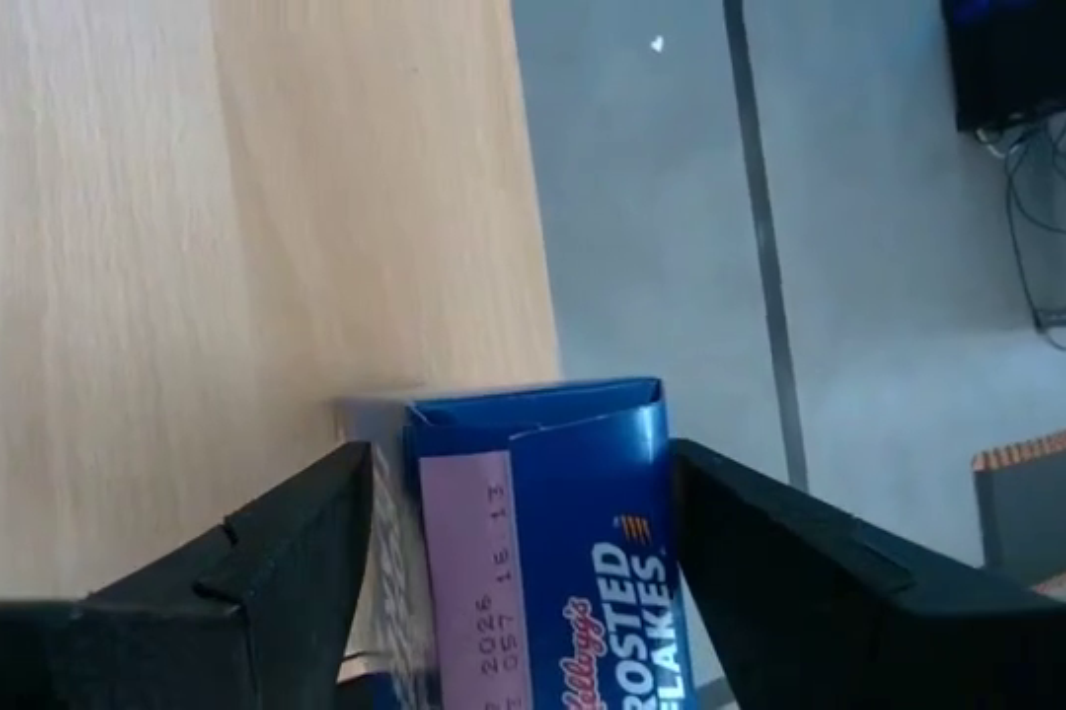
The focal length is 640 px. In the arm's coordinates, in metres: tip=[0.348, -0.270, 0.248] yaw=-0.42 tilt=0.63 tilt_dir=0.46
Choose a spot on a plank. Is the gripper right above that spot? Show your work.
Plank: at (200, 219)
Going straight down, the gripper lands at: (525, 462)
Error right in the picture ≈ -0.050 m
Error up in the picture ≈ 0.066 m
Picture right, in the arm's axes = (cos(yaw), sin(yaw)) = (cos(-0.42), sin(-0.42)) = (0.913, -0.408)
Picture up, in the arm's axes = (-sin(yaw), cos(yaw)) = (0.408, 0.913)
Move = error right × picture right + error up × picture up = -0.050 × (0.913, -0.408) + 0.066 × (0.408, 0.913) = (-0.019, 0.081) m
Target = tip + move = (0.348, -0.270) + (-0.019, 0.081) = (0.329, -0.189) m
Length of the move = √((-0.019)² + 0.081²) = 0.083 m
Lined up (within 0.02 m)? 0.083 ≥ 0.02, so no
